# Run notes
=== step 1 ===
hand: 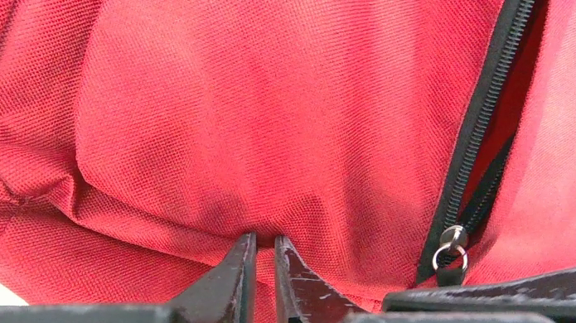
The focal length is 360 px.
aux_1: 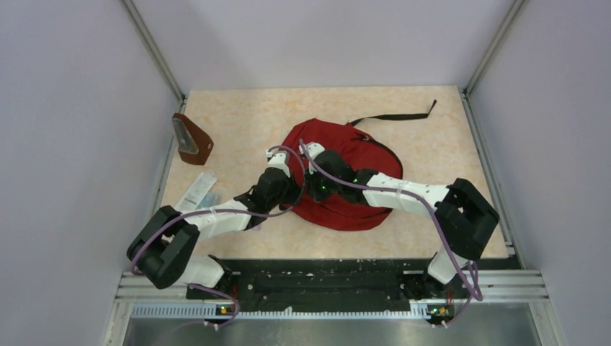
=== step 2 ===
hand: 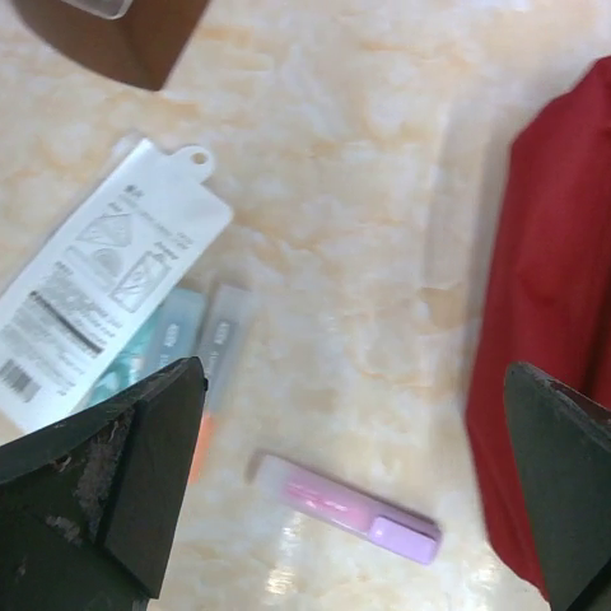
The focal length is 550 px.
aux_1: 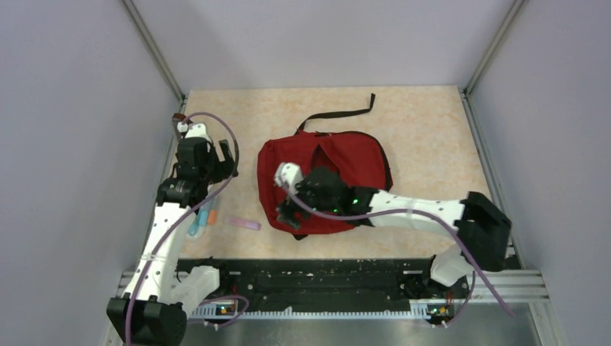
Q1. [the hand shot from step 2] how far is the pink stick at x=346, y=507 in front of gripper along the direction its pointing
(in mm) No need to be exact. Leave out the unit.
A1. 37

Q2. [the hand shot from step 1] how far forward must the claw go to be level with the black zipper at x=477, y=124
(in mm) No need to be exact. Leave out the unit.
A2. 22

